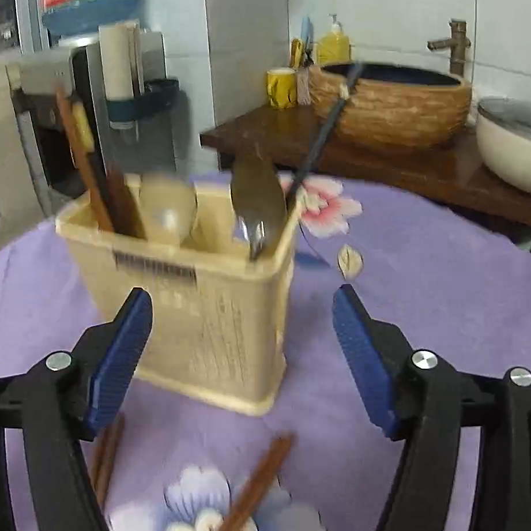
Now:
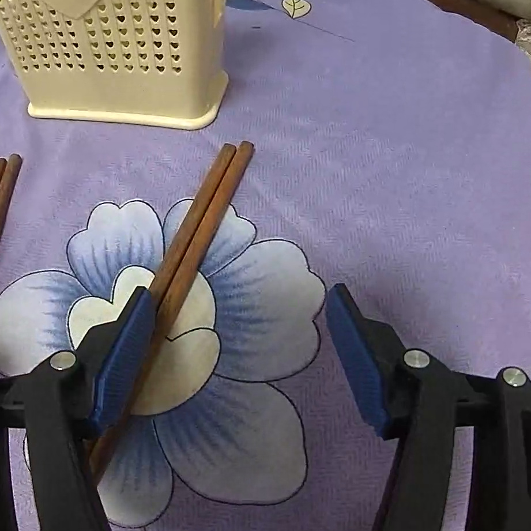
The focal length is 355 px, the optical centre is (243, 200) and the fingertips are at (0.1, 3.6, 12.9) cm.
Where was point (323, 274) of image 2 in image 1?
[328, 523]
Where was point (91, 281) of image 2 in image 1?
[180, 513]
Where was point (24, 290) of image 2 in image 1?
[133, 510]
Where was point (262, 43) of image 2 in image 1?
[316, 320]
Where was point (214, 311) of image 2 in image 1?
out of view
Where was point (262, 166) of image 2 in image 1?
[302, 450]
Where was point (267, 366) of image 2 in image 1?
out of view
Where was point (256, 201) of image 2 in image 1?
[294, 475]
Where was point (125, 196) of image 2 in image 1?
[205, 463]
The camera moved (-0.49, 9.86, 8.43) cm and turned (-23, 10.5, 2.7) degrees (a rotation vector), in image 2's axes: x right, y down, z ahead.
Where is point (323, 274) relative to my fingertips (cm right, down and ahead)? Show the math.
In image 1: (328, 523)
Lens distortion: too large to triangulate
Estimated depth: about 13.8 cm
Right of the camera: about 3.2 cm
Down from the camera: about 3.0 cm
Offset = (right, down, depth) - fingertips = (3.2, 3.0, 13.8) - (0.1, 3.6, 12.9) = (3.1, -0.6, 0.9) cm
Between the fingers? maybe
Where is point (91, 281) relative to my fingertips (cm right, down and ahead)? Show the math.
In image 1: (180, 513)
Lens distortion: large, but it mostly cancels out here
With the camera's turn undone = (180, 513) rotated by (23, -10.5, -2.7) degrees = (140, 328)
Shift in x = 140 - 91 = 49 px
Pixels from centre = 140 - 243 = -103 px
Depth = (focal length * move right - pixels from centre * move ahead) / shift = (355 * (-0.49) - (-103) * 8.43) / 49 = (-173.95 - (-868.29)) / 49 = 694.34 / 49 = 14.2 cm
Right of the camera: about -6.6 cm
Down from the camera: about 3.5 cm
Offset = (right, down, depth) - fingertips = (-6.6, 3.5, 14.2) - (0.1, 3.6, 12.9) = (-6.7, -0.1, 1.3) cm
Between the fingers? no
